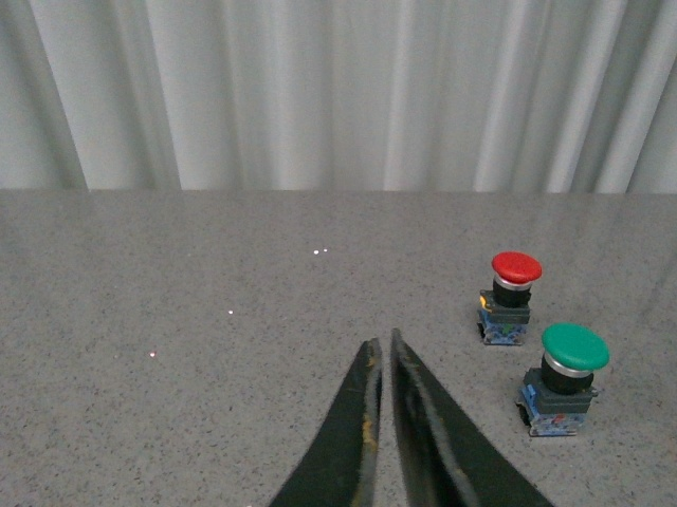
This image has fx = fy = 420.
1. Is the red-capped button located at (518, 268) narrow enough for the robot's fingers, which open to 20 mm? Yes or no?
no
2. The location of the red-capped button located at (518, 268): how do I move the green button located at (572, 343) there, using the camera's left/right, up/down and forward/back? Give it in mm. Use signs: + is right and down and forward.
-2, -44, +72
